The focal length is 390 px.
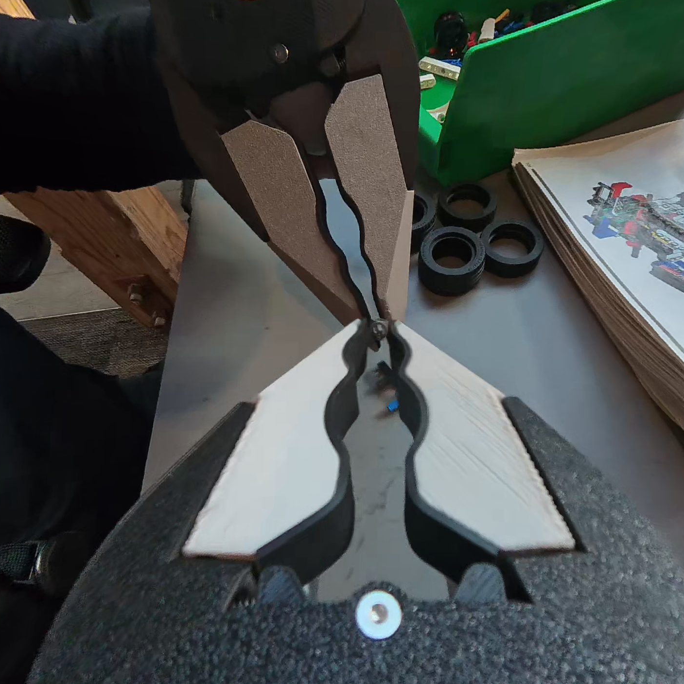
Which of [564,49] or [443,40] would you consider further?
[443,40]

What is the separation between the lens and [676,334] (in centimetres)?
18.4

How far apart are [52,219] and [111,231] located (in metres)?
0.10

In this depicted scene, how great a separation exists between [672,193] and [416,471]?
0.31 meters

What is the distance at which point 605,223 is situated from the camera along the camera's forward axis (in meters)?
0.24

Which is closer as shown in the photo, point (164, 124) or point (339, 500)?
point (339, 500)

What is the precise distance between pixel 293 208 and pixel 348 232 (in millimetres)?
152

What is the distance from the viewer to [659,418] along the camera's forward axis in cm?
19.8

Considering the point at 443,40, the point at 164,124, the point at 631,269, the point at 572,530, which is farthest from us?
the point at 443,40

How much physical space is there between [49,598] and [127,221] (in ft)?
2.64

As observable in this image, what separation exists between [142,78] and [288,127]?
0.14 metres

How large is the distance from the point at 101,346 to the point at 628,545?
132.8cm

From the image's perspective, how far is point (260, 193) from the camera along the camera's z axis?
0.16 m

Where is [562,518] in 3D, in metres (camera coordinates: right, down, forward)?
(0.039, 0.031, 0.063)

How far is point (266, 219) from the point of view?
0.16m

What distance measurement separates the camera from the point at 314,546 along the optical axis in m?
0.07

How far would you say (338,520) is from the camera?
0.07 metres

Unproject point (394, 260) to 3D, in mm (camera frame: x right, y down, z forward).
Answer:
(22, -32, 158)

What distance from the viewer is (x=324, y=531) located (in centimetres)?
6.7

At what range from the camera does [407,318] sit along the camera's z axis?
258 mm

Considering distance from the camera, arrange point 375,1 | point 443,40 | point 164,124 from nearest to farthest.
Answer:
point 375,1 < point 164,124 < point 443,40

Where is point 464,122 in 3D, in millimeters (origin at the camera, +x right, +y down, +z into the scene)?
(80, -140, 253)

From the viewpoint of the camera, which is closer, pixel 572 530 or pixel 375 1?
pixel 572 530
